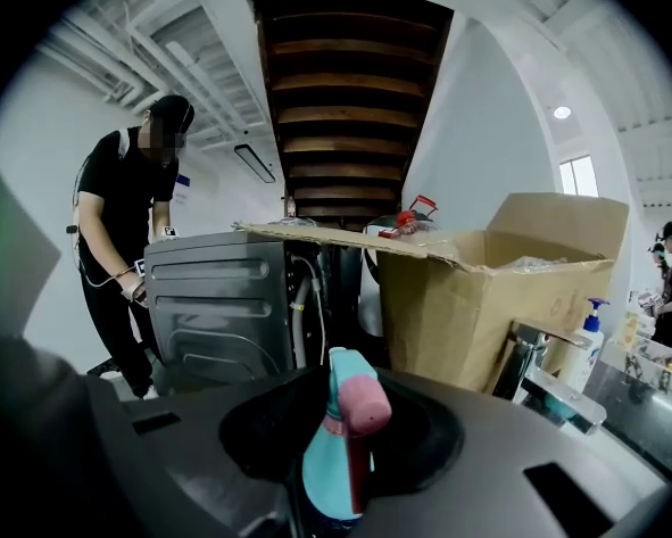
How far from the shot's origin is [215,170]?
6.426ft

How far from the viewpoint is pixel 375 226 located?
111.3 centimetres

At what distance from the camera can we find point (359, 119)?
3.628ft

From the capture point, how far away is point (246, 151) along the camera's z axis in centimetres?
185.6

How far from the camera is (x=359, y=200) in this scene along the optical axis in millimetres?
1916

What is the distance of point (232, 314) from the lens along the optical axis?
0.390 m

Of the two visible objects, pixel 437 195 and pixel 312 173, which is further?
pixel 312 173

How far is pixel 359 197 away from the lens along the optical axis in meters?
1.812

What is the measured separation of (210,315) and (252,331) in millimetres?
129

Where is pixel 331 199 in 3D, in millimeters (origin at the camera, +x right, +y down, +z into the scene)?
(-57, -788, 1887)

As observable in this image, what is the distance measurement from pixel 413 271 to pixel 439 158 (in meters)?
1.384

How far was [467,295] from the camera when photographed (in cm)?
16.6

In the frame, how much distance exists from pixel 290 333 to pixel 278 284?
0.123 meters

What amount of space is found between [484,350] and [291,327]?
0.384 metres

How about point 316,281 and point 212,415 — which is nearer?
point 212,415

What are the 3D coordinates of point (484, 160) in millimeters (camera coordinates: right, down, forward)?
(817, -622, 680)

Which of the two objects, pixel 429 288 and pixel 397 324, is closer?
pixel 429 288

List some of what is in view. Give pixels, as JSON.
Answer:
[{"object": "spray bottle", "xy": [338, 454]}, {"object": "person", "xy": [132, 233]}]
